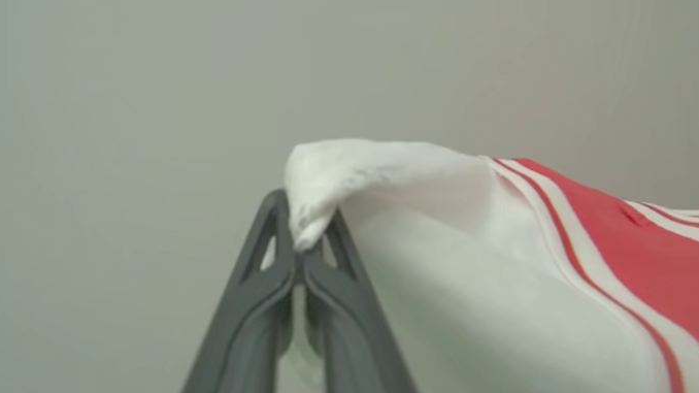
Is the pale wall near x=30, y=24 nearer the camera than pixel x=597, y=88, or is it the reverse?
The pale wall near x=30, y=24
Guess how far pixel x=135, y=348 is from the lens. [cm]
35.3cm
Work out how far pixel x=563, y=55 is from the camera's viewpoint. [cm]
34.6cm
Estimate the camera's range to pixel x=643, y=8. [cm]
34.9cm
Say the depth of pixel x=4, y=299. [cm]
33.0cm
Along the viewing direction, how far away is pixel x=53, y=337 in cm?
34.2cm
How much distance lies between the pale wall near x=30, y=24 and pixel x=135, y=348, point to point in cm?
23.5cm
